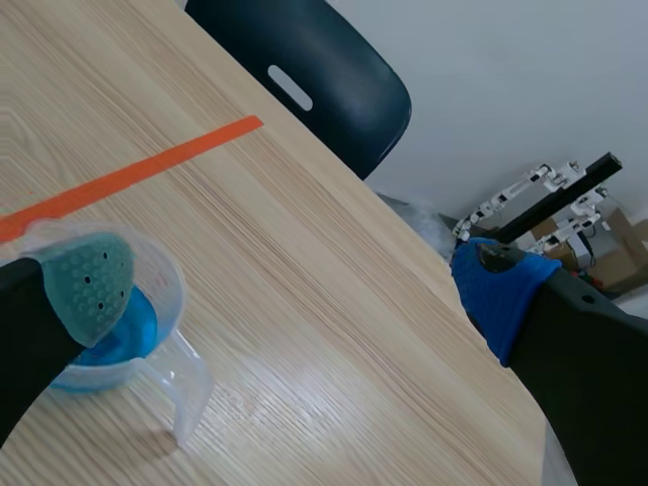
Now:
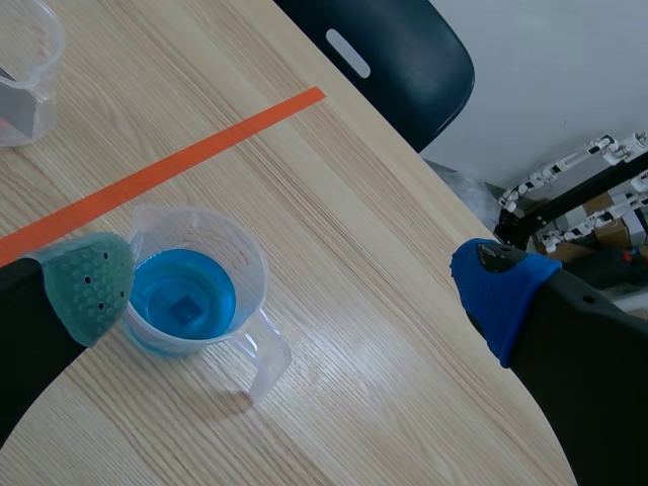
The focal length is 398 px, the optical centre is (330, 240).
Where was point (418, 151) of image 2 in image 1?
[364, 179]
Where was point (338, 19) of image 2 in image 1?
[279, 56]
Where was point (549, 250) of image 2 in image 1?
hidden
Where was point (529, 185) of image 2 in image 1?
[479, 214]
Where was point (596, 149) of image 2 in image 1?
[537, 177]
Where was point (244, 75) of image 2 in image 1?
[178, 103]
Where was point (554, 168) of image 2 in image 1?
[501, 197]
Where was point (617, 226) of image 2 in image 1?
[563, 249]
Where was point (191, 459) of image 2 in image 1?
out of view
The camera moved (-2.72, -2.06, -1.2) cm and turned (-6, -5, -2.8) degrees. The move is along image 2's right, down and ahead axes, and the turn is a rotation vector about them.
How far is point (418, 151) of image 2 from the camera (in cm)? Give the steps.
In image 1: (364, 179)
Lens distortion: small
With the camera's turn undone = (364, 179) rotated by (6, 5, 2.8) degrees = (405, 137)
Shift in y = 137 − 151 = -14 px
Pixels from centre = 137 − 240 = -103 px
Depth = (focal length × move down − pixels from centre × move ahead) / shift = (398 × (-2.06) − (-103) × (-1.2)) / (-14) = (-819.88 − 123.6) / (-14) = -943.48 / (-14) = 67.4 cm
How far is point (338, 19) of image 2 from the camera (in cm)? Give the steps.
In image 1: (279, 56)
Lens distortion: small
With the camera's turn undone = (279, 56) rotated by (6, 5, 2.8) degrees = (323, 2)
Shift in y = 2 − 19 = -17 px
Pixels from centre = 2 − 240 = -238 px
Depth = (focal length × move down − pixels from centre × move ahead) / shift = (398 × (-2.06) − (-238) × (-1.2)) / (-17) = (-819.88 − 285.6) / (-17) = -1105.48 / (-17) = 65.0 cm
